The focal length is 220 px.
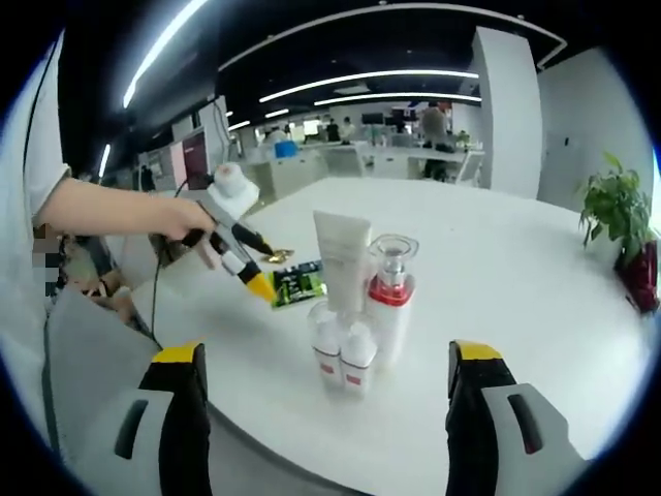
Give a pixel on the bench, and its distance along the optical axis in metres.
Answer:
[496,279], 0.335 metres

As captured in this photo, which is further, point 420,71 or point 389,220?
point 420,71

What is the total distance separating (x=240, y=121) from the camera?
420.6 centimetres

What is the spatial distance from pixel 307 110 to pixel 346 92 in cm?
102.9

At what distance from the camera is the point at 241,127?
168.71 inches

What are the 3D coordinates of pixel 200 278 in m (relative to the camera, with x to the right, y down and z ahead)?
(-0.307, 0.072, 0.470)

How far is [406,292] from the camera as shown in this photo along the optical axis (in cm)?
17.8

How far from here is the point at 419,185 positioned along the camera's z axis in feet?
3.146

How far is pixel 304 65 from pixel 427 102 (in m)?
2.738

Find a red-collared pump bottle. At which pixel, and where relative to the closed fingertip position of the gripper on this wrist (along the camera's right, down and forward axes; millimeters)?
(390, 300), offset (43, -12, 50)

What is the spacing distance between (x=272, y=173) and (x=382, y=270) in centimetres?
318.4

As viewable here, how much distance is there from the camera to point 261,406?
20.5 centimetres

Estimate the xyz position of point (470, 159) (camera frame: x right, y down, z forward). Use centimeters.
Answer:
(116.0, -72.2, 138.1)

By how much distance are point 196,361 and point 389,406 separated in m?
0.212

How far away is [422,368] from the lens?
22.7 centimetres

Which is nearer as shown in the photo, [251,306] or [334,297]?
[334,297]

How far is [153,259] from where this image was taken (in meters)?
1.354

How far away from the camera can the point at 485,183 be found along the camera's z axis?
2.192 m

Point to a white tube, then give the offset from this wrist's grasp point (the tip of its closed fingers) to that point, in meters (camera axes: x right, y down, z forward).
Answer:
(342, 258), offset (0.003, -0.047, 0.070)

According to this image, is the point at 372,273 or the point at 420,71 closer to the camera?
the point at 372,273
